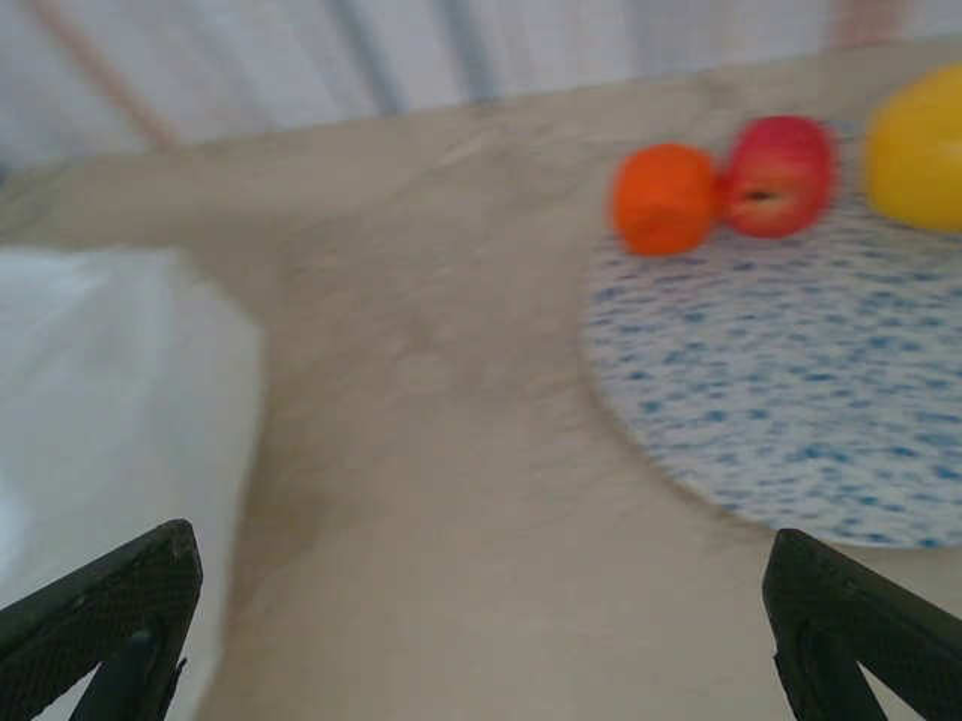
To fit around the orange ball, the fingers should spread 55 mm.
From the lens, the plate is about 296 mm away.
